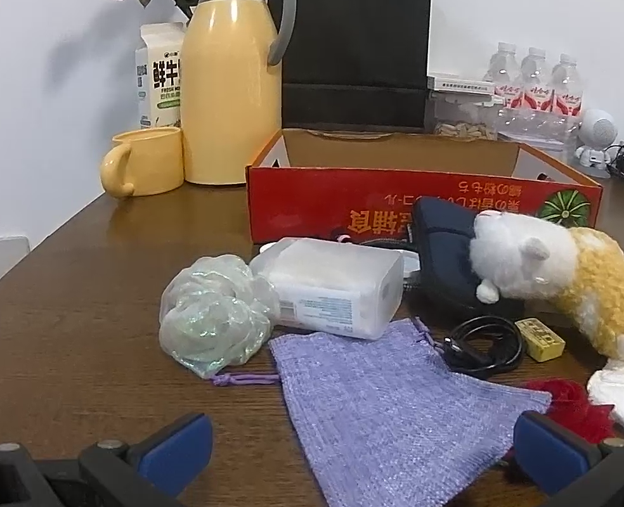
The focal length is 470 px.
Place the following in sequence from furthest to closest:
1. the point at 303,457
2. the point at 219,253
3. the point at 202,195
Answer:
the point at 202,195 > the point at 219,253 > the point at 303,457

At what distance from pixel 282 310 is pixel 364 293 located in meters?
0.051

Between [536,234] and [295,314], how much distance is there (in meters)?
0.150

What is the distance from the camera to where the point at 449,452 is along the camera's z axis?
0.587 ft

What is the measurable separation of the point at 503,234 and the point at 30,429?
0.284 m

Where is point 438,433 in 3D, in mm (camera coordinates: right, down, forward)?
(56, 81, 198)

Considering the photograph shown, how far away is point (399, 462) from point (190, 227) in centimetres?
35.3

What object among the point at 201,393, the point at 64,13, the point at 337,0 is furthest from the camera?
the point at 64,13

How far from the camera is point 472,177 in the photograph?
0.386 metres

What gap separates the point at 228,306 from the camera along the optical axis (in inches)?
9.59

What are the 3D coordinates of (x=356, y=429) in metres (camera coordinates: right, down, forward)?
(0.019, 0.081, 0.207)

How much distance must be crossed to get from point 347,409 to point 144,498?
15.8 centimetres

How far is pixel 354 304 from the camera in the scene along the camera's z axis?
0.262m

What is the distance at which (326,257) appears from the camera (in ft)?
0.959

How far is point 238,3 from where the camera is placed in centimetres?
54.6

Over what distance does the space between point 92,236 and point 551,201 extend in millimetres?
456

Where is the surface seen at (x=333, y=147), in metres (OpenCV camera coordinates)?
(0.027, -0.138, 0.610)

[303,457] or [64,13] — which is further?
[64,13]

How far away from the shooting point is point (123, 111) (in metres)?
0.835

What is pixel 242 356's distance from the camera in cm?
25.7

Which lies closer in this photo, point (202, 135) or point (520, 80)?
point (202, 135)

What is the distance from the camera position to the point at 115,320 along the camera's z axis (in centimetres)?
31.0

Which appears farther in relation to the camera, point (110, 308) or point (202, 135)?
point (202, 135)
